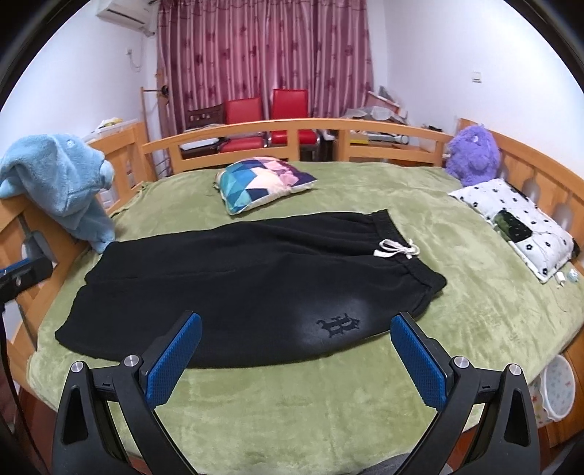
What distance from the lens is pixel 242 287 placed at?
44.3 centimetres

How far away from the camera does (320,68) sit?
1805mm

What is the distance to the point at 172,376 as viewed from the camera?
76 millimetres

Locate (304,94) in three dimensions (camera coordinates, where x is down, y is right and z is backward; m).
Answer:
(-1.544, 0.085, -1.867)

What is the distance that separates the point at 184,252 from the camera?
22.30 inches

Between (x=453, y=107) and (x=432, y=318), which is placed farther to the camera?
(x=453, y=107)

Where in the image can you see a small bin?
[555, 389]

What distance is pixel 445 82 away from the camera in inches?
42.71

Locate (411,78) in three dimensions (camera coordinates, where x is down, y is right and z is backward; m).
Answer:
(-1.628, 1.097, -1.480)

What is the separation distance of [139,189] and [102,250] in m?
0.570

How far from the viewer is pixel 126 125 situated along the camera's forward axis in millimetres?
1225

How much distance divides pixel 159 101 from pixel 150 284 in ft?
8.317

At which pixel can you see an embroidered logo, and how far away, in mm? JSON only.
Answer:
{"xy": [338, 325], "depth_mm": 381}

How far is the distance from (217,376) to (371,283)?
0.349 metres

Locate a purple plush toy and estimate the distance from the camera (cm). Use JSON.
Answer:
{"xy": [475, 154], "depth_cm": 85.7}

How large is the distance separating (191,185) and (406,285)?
0.992 m

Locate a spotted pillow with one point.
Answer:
(543, 250)

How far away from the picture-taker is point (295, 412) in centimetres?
26.9

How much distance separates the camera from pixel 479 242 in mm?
587

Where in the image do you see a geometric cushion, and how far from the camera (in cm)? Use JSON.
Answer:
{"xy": [263, 183], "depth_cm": 76.4}

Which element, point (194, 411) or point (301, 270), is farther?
point (301, 270)

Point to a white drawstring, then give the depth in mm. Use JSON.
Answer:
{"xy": [396, 250], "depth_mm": 521}
